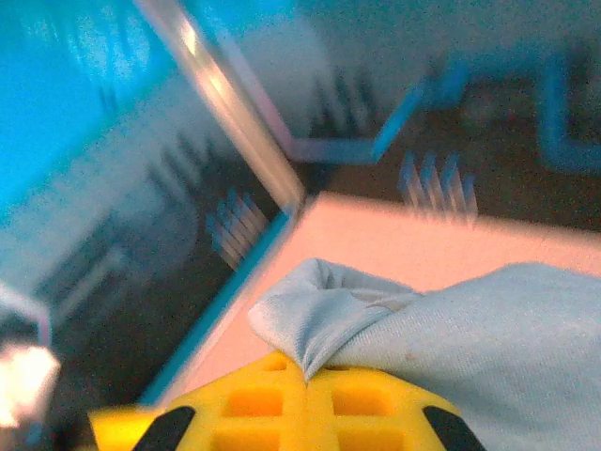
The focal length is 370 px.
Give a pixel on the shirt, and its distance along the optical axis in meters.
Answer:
(451, 324), 0.080 meters

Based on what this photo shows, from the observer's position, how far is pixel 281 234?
87.7cm

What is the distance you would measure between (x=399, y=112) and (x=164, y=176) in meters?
0.433

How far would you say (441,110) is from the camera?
1.626 ft

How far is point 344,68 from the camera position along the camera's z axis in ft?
1.754

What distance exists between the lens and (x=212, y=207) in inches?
30.47

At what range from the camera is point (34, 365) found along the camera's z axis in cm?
21.4

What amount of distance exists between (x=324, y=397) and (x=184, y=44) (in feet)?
2.368

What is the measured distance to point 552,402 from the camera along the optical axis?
0.084 m

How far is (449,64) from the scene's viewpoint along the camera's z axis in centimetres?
44.0

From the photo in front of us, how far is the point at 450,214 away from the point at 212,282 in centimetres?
50.6

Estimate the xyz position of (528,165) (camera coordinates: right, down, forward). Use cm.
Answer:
(30.1, -8.4, 48.5)

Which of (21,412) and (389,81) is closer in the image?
(21,412)

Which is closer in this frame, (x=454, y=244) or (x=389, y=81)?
(x=389, y=81)

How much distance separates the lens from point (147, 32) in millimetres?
620

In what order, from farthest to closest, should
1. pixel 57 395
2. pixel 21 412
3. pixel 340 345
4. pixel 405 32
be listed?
pixel 57 395, pixel 405 32, pixel 21 412, pixel 340 345

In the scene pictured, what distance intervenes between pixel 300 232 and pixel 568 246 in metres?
0.483

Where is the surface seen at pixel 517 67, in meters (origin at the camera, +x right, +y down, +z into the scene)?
(0.236, -0.177, 0.398)
